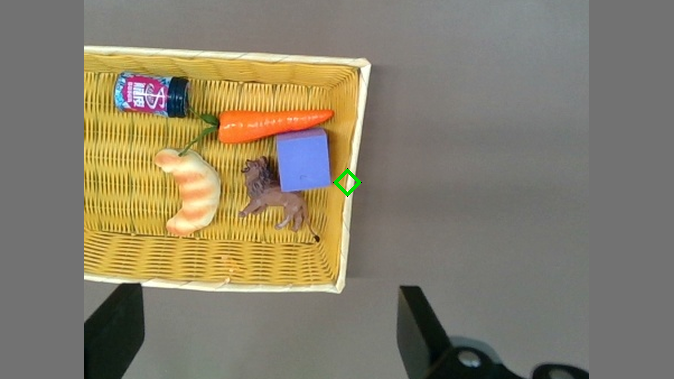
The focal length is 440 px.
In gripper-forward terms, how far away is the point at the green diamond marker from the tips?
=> 33.6 centimeters
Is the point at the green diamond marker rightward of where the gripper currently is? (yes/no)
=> Yes
